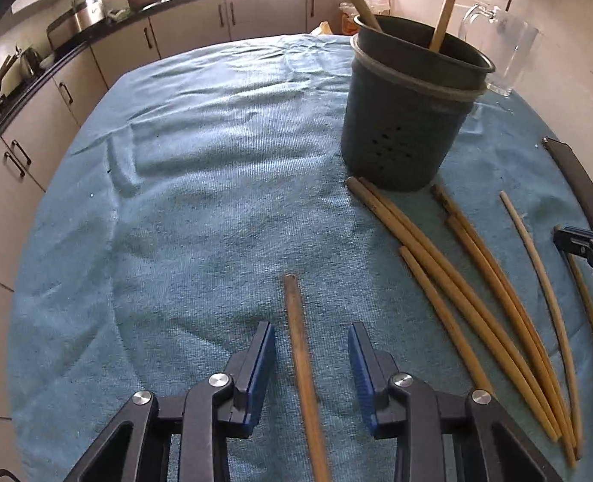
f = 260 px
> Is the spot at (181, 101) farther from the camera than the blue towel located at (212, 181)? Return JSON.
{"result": true}
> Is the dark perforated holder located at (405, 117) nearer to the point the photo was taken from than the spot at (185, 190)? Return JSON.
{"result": true}
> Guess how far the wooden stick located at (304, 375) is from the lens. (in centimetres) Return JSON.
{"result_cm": 11.4}
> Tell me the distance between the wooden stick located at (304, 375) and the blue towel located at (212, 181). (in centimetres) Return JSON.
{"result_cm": 13.7}
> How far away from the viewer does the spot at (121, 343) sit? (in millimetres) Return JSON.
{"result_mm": 121}
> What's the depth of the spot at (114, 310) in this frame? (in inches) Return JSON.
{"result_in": 5.1}
